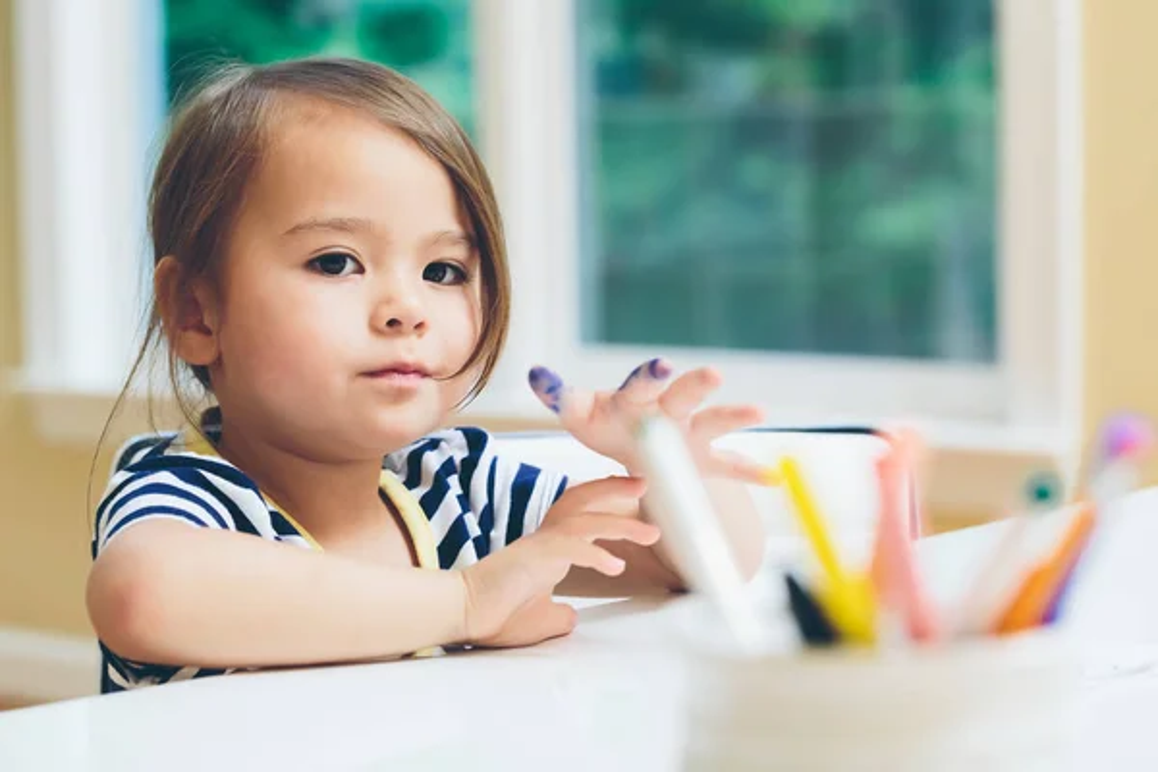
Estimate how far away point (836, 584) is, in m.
0.823
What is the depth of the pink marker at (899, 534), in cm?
83.9
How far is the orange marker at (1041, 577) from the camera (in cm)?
85.4
